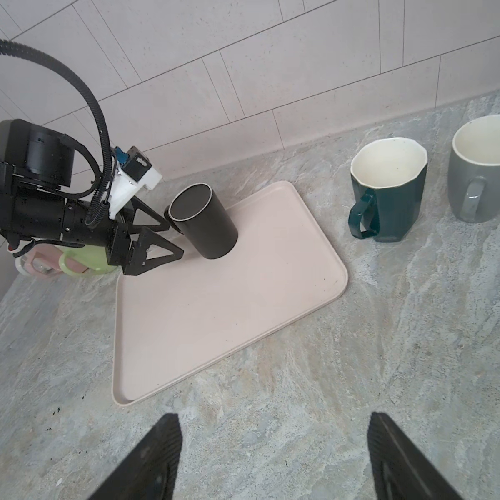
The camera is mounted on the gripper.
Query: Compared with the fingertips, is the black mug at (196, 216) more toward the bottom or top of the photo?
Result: top
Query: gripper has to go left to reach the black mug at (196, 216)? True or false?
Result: true
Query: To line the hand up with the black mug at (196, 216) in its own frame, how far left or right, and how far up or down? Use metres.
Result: 0.112 m to the left, 0.038 m down
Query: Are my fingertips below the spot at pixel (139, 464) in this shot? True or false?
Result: false
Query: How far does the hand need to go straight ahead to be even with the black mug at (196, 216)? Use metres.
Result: roughly 0.360 m
